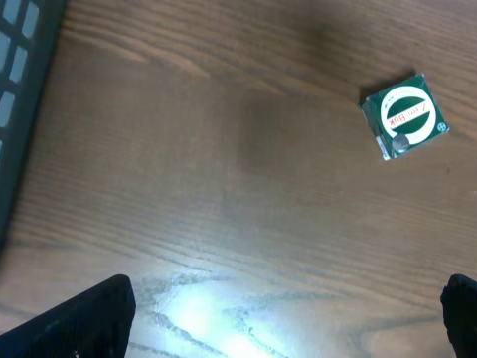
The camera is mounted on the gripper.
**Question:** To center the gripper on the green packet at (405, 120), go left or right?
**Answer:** right

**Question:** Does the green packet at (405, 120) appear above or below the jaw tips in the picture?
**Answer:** above

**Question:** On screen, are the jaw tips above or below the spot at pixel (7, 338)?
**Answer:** above

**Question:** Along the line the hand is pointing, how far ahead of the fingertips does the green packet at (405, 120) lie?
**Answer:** 22.8 centimetres

